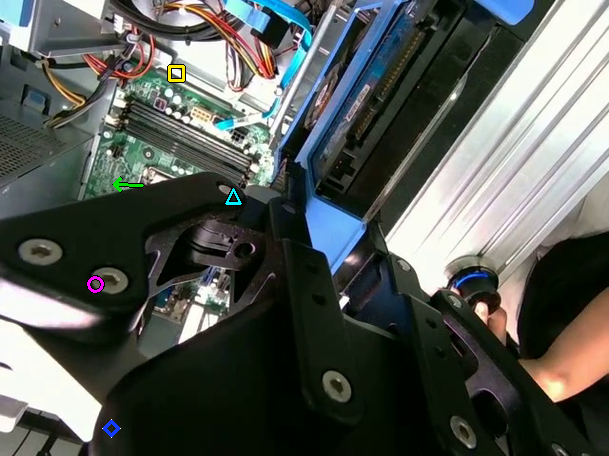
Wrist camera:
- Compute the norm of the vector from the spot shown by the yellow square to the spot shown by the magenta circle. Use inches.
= 13.9
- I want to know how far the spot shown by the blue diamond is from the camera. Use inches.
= 2.0
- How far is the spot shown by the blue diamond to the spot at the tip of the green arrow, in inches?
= 16.2
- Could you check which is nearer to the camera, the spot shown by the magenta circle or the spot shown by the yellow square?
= spot shown by the magenta circle
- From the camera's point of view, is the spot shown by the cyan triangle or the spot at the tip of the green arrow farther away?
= spot at the tip of the green arrow
